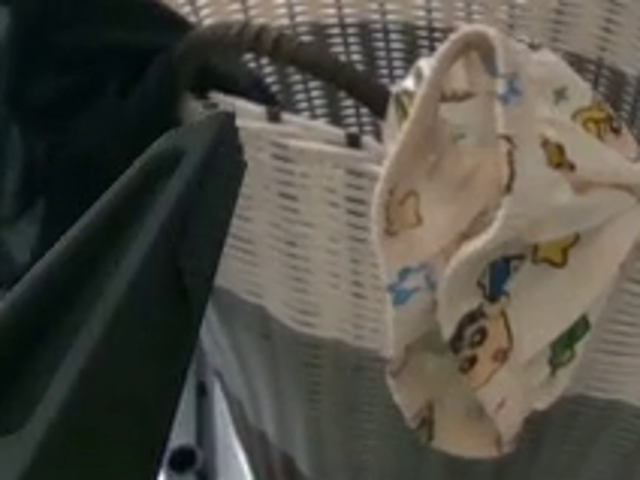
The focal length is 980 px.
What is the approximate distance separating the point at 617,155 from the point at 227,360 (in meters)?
0.343

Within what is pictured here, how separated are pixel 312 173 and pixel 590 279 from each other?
0.137 metres

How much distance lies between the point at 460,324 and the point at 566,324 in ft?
0.153

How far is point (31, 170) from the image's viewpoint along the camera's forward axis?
19.07 inches

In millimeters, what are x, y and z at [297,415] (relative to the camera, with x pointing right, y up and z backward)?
(-10, -106, -621)

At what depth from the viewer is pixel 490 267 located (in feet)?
1.277

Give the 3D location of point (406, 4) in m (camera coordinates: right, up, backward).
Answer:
(0.068, 0.181, -0.746)

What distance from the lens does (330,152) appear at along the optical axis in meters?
0.444

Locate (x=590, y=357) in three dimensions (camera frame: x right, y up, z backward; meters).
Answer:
(0.138, -0.061, -0.487)

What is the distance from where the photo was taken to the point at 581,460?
0.565 meters

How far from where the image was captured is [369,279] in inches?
19.37

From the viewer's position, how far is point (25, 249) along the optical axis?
0.525m

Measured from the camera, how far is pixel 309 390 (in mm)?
594

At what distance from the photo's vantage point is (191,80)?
1.492ft

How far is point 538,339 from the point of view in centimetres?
40.6
